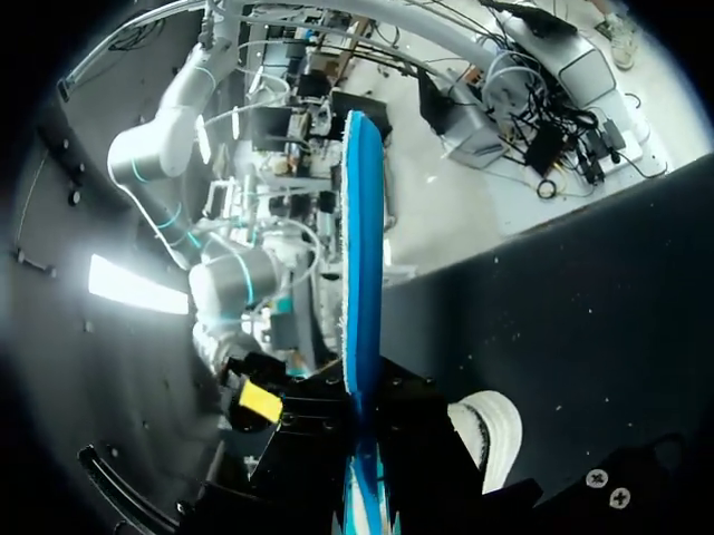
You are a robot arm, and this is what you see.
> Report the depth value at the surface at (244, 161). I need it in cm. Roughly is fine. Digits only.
459
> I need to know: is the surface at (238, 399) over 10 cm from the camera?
Yes
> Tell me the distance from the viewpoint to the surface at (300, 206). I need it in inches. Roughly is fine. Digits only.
145
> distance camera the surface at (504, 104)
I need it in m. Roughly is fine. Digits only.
0.56
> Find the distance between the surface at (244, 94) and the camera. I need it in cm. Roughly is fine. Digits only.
366
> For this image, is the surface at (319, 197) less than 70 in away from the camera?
No
